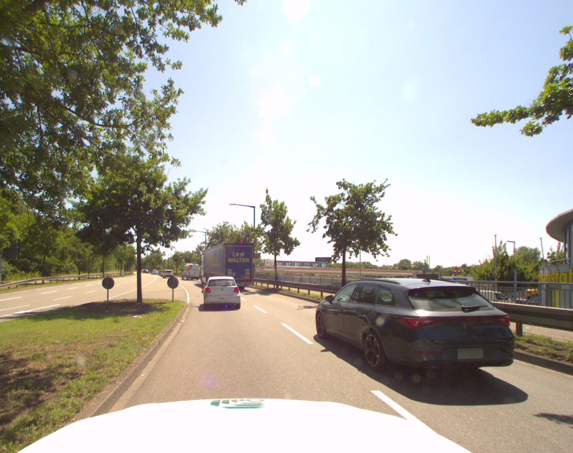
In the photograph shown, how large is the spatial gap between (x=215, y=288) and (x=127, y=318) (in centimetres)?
437

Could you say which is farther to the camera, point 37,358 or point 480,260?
point 480,260

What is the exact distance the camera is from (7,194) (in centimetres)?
492

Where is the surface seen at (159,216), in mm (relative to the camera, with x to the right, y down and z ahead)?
(-5552, -457, 14027)

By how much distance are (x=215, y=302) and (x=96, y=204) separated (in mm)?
6707

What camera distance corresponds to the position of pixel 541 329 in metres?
9.57

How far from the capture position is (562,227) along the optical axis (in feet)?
79.2

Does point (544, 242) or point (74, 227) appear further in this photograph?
point (544, 242)

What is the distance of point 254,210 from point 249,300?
59.9 feet

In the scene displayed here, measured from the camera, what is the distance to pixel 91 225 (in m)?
14.0

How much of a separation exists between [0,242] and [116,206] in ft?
54.9

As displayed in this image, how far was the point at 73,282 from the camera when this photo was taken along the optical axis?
40187mm

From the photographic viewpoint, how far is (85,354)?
526 cm

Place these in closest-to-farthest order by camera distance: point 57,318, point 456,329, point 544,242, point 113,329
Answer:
point 456,329
point 113,329
point 57,318
point 544,242

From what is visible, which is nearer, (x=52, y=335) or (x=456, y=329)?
(x=456, y=329)

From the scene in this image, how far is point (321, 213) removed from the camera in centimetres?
1873

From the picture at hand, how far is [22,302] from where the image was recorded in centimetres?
1694

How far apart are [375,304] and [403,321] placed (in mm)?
817

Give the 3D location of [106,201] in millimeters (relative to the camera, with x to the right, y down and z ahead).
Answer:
(-8088, -1149, 14126)

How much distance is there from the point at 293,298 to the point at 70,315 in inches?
497

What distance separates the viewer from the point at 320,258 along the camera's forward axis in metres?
67.2

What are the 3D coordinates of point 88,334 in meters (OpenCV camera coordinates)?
(-4.80, 2.55, 7.21)

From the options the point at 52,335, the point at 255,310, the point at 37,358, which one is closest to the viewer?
the point at 37,358
